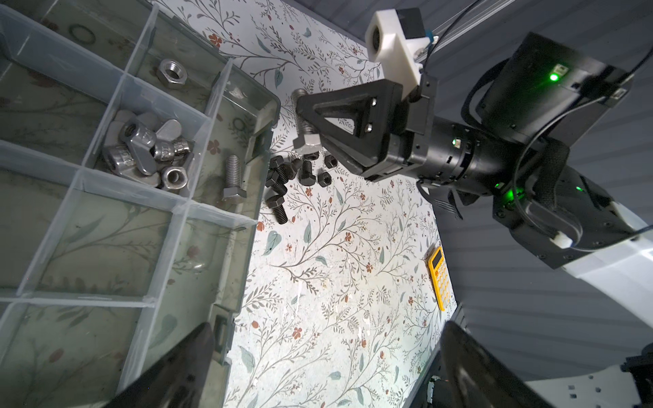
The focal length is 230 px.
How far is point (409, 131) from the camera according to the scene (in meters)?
0.17

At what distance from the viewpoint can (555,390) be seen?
318mm

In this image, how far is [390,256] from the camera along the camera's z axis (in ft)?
1.59

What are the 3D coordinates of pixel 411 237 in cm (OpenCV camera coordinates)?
(20.8, 7.7, 56.3)

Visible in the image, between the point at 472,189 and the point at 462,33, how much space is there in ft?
2.00

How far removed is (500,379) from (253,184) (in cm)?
24.4

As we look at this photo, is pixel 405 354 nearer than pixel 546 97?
No

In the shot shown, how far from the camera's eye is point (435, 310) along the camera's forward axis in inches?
23.10

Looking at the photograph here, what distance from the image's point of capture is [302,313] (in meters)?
0.31

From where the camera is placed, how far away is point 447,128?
20.3 cm

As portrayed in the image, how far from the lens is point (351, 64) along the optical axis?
1.659 ft

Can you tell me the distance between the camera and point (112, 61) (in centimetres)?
20.9

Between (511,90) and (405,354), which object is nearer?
(511,90)

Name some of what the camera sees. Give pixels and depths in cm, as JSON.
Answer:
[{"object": "lone silver bolt", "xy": [233, 180], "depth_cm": 25.3}, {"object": "silver screw", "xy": [306, 143], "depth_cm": 19.6}, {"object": "silver hex nut", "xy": [169, 72], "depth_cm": 23.8}]

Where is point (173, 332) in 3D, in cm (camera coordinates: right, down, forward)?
(-13.8, 10.8, 20.6)

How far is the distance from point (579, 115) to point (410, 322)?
17.41 inches

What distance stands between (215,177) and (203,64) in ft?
0.37

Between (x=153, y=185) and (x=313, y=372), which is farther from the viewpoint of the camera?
(x=313, y=372)
